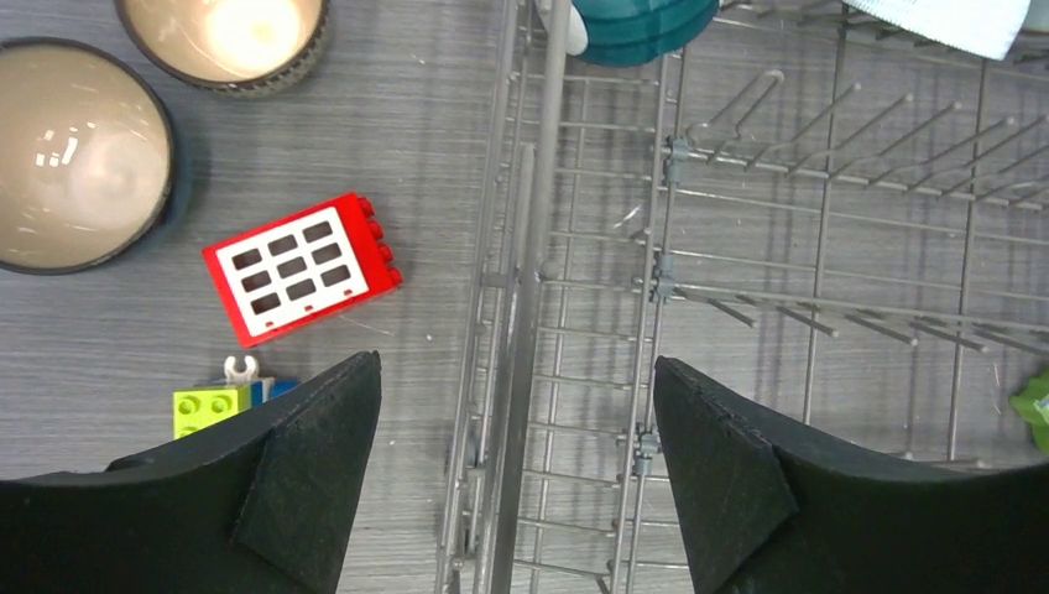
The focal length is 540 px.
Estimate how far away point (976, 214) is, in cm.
40.3
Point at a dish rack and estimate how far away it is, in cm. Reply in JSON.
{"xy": [762, 222], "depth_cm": 38.4}
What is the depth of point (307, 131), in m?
0.35
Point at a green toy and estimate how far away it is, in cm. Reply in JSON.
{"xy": [1028, 401], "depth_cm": 39.4}
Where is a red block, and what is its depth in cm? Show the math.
Location: (303, 266)
Edges: (222, 300), (381, 236)
Span in pixels = √((381 − 222)² + (300 − 236)²) = 171 px
Physical span ≈ 10.0 cm
Distance from the camera = focal length × physical span / span in pixels = 540 × 10.0 / 171 = 31.6 cm
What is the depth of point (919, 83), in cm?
39.9
